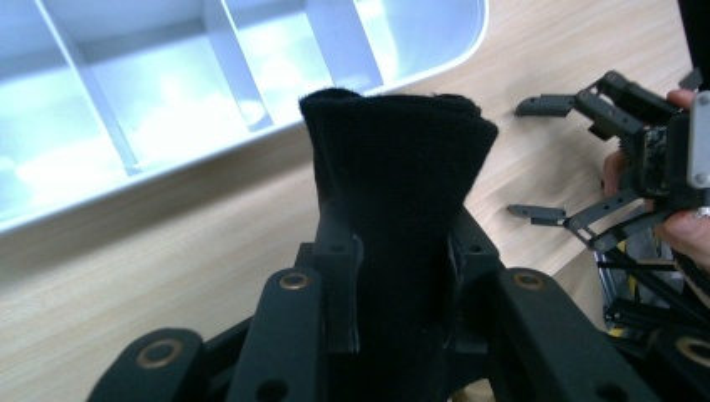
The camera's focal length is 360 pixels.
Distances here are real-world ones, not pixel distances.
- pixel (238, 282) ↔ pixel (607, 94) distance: 297 mm
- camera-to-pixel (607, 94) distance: 275 mm
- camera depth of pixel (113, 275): 183 mm
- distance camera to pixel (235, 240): 209 mm
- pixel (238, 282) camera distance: 210 mm
